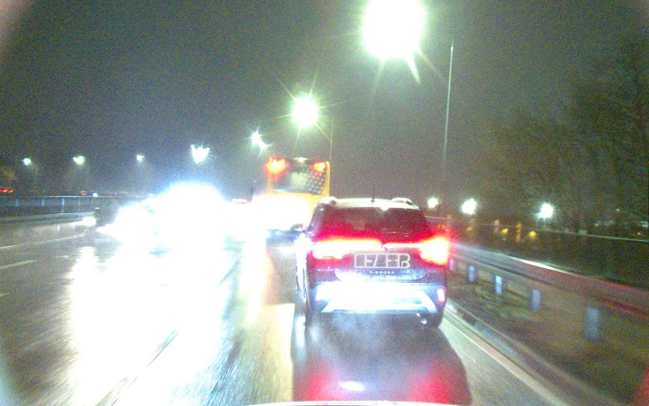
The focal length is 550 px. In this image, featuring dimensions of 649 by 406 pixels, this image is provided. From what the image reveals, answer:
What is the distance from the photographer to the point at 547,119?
20.3m

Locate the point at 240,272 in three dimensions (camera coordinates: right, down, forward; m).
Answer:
(-1.85, 1.44, 11.37)

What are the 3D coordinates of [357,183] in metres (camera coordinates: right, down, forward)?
(0.29, -0.17, 5.84)

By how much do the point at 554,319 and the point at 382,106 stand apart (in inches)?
128

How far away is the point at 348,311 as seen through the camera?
223 inches

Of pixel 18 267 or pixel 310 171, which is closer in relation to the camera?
pixel 18 267

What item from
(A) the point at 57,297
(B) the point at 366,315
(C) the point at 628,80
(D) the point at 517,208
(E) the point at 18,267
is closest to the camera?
(B) the point at 366,315

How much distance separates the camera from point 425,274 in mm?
5807

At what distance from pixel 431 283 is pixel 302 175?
1544 centimetres

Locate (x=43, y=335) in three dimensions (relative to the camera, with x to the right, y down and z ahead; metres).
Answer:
(-3.15, 1.43, 6.00)

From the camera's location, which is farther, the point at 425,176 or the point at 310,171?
the point at 310,171

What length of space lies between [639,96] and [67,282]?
20.4 meters

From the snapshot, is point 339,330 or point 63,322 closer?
point 339,330

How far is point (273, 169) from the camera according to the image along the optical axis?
823 inches

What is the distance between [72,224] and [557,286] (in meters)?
19.5

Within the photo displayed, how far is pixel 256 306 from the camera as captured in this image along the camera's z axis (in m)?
7.88

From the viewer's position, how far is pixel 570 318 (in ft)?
21.8

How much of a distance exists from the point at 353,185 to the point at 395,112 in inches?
33.7

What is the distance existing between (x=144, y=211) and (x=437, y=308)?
14.6 meters

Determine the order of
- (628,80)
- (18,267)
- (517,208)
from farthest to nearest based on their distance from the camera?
(517,208) → (628,80) → (18,267)

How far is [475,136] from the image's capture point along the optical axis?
24174 millimetres

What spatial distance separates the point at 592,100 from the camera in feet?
60.1

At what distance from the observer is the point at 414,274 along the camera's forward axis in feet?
19.1
